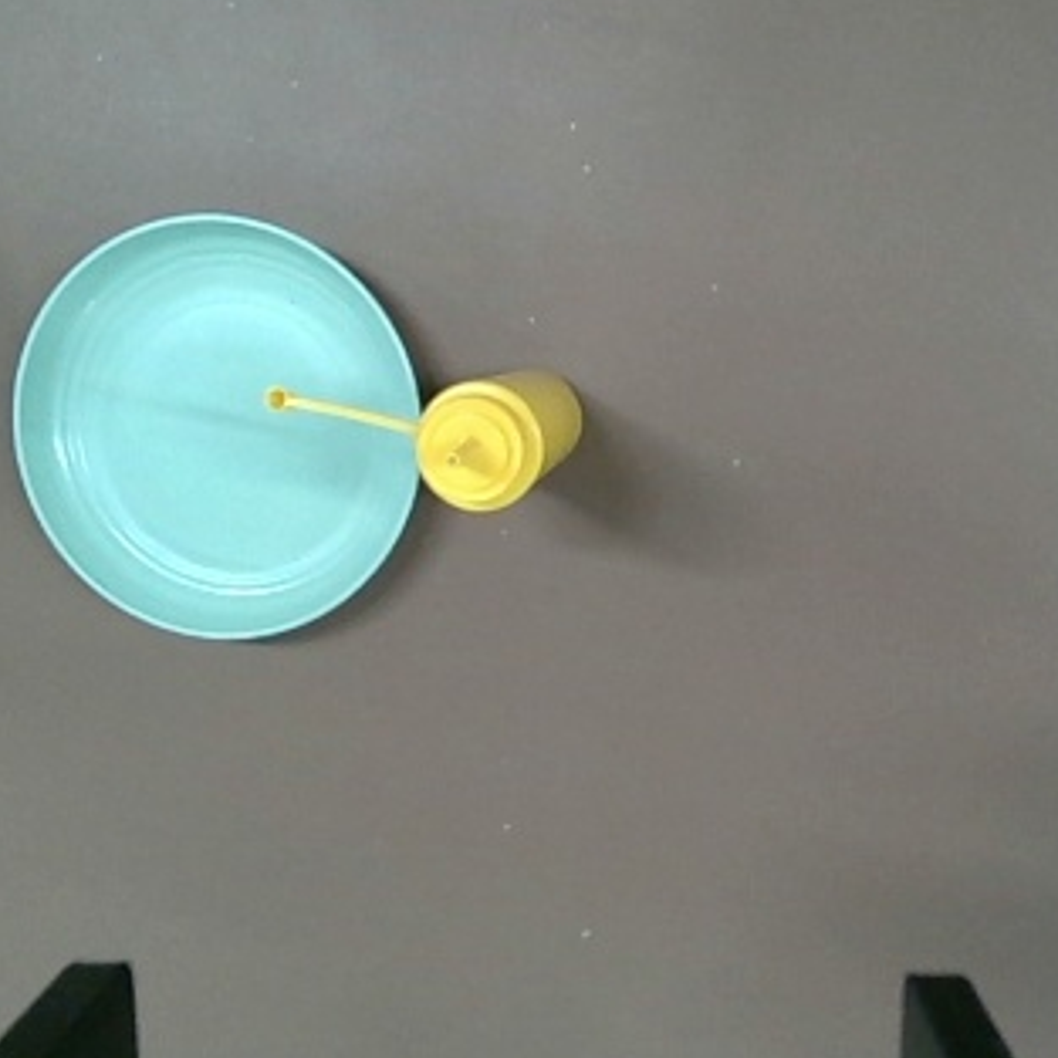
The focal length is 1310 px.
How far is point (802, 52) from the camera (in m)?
0.582
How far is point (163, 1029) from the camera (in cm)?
68.8
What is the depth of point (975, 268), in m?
0.588
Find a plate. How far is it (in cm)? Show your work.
Location: (228, 518)
Endpoints: (216, 214), (216, 637)
Size in pixels = 637 - 214 = 423 px
True size ~ 19.9 cm
Depth = focal length * true size / size in pixels = 1310 * 19.9 / 423 = 61.6 cm
